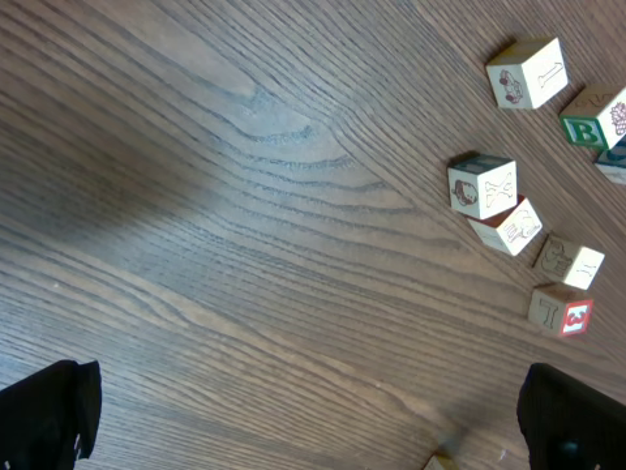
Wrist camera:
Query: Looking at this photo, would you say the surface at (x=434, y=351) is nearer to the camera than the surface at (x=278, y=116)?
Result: no
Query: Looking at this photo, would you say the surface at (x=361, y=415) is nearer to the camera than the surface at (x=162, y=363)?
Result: no
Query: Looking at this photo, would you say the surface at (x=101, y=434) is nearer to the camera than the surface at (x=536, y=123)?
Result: yes
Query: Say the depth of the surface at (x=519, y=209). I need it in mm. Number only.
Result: 289
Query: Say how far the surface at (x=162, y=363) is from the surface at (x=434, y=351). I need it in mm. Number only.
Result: 210
